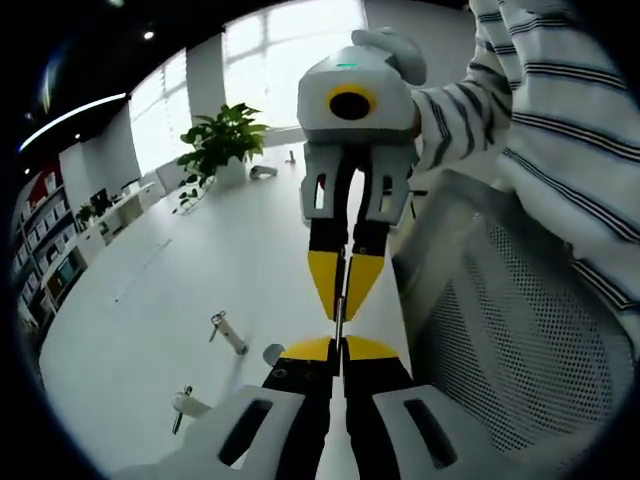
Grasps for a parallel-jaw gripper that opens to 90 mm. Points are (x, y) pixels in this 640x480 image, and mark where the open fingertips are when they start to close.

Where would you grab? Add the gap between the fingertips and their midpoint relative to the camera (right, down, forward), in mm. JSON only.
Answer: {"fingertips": [[210, 333], [251, 336]], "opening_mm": 54, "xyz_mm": [-112, 98, 191]}

